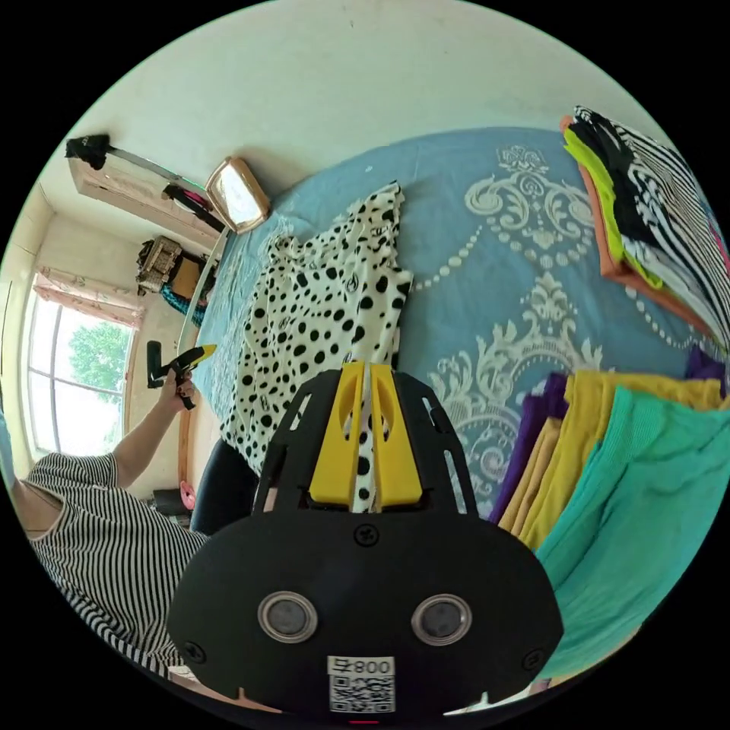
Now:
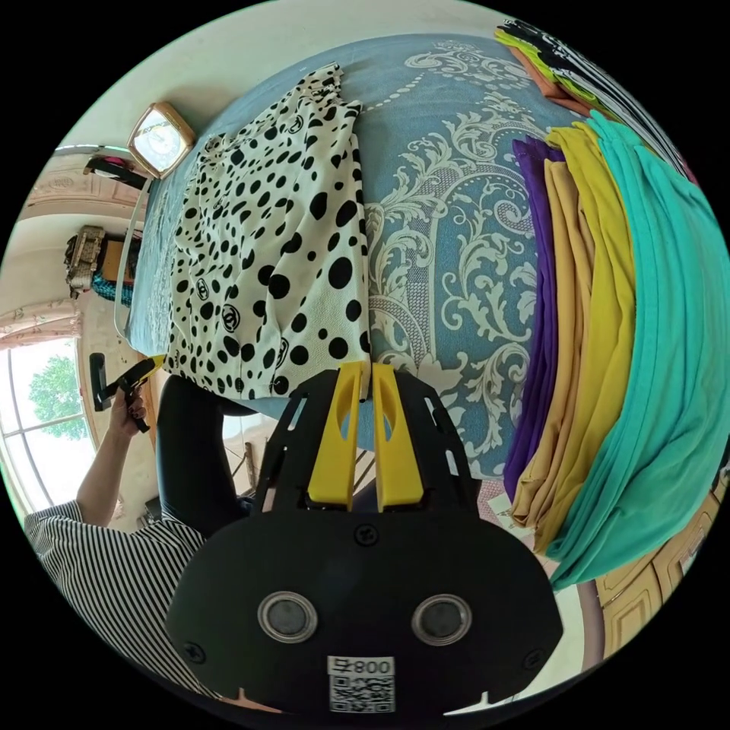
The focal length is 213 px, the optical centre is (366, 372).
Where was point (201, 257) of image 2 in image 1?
[265, 370]
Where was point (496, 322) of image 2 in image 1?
hidden
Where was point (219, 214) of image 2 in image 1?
[283, 341]
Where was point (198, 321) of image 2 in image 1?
[258, 424]
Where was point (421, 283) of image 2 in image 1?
hidden
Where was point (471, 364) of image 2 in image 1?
hidden
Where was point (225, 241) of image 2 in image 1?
[287, 374]
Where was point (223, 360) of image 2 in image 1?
hidden
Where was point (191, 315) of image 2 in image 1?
[253, 416]
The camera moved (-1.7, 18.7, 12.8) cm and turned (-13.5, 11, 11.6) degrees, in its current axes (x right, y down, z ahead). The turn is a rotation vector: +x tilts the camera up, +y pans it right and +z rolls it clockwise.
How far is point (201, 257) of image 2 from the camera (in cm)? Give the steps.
Same point in image 1: (265, 370)
Lens distortion: too large to triangulate
Estimated depth ≈ 33.6 cm
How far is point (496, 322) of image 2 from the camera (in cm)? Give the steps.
Same point in image 1: hidden, so can't triangulate
Estimated depth ≈ 17.3 cm
